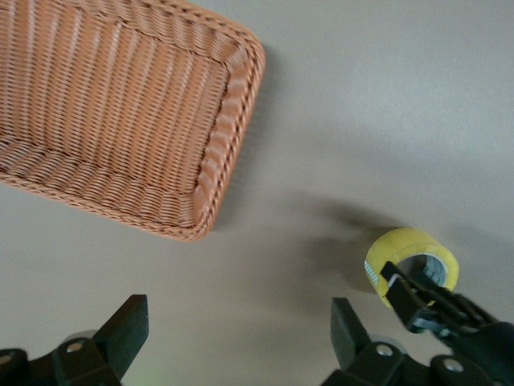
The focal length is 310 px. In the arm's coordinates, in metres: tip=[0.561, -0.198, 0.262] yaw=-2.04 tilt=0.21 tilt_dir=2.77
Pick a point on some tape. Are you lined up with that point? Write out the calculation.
Tape: at (405, 248)
Going straight down, the gripper lands at: (247, 185)
Offset right in the picture ≈ 0.203 m
Offset up in the picture ≈ -0.078 m
Picture right, in the arm's axes = (cos(yaw), sin(yaw)) = (cos(-2.04), sin(-2.04)) = (-0.452, -0.892)
Picture up, in the arm's axes = (-sin(yaw), cos(yaw)) = (0.892, -0.452)
Move = offset right × picture right + offset up × picture up = 0.203 × (-0.452, -0.892) + (-0.078) × (0.892, -0.452) = (-0.161, -0.146) m
New position = tip + move = (0.561, -0.198) + (-0.161, -0.146) = (0.400, -0.344) m
Length of the move = √((-0.161)² + (-0.146)²) = 0.217 m
Lined up (within 0.02 m)? 0.217 ≥ 0.02, so no
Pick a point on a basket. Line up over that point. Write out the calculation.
Basket: at (232, 121)
Going straight down, the gripper lands at: (247, 185)
Offset right in the picture ≈ -0.012 m
Offset up in the picture ≈ 0.088 m
Picture right, in the arm's axes = (cos(yaw), sin(yaw)) = (cos(-2.04), sin(-2.04)) = (-0.452, -0.892)
Picture up, in the arm's axes = (-sin(yaw), cos(yaw)) = (0.892, -0.452)
Move = offset right × picture right + offset up × picture up = -0.012 × (-0.452, -0.892) + 0.088 × (0.892, -0.452) = (0.084, -0.029) m
New position = tip + move = (0.561, -0.198) + (0.084, -0.029) = (0.645, -0.227) m
Length of the move = √(0.084² + (-0.029)²) = 0.089 m
Lined up already (within 0.02 m)? 0.089 ≥ 0.02, so no
